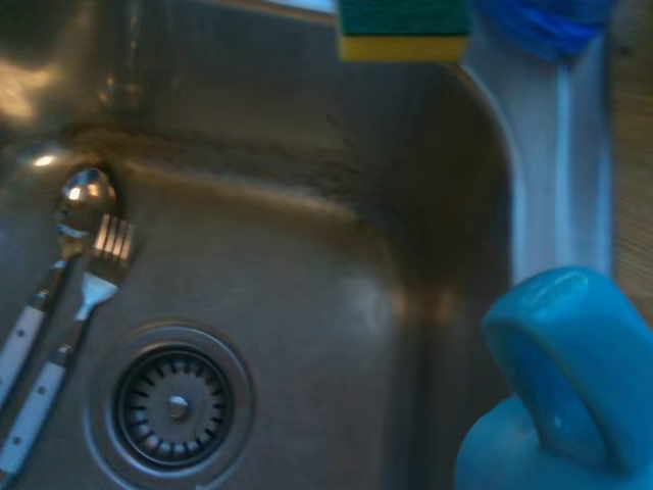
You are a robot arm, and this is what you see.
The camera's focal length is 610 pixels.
[request] From this photo, how wide is the drain seen at (x=176, y=403)?
[reply] Around 5.6 centimeters
